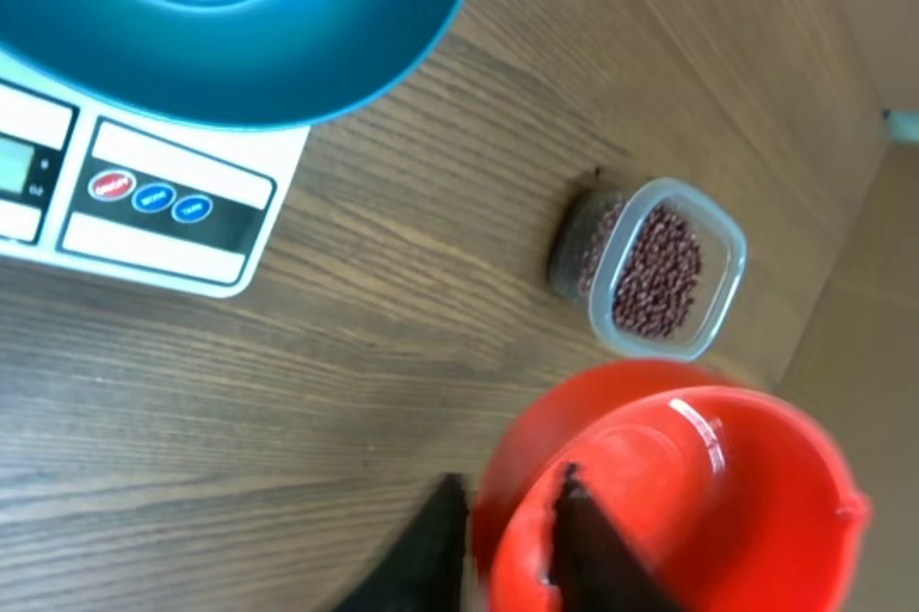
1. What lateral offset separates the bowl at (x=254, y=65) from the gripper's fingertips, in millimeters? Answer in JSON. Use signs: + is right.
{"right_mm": -94}
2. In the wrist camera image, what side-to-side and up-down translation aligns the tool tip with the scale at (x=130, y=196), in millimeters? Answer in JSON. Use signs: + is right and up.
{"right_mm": -154, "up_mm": 16}
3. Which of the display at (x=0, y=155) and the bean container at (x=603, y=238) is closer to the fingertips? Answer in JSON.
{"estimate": "display"}
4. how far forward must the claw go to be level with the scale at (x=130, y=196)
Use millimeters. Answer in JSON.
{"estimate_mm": 143}
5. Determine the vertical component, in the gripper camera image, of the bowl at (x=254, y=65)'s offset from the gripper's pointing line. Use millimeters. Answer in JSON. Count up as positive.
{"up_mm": 64}
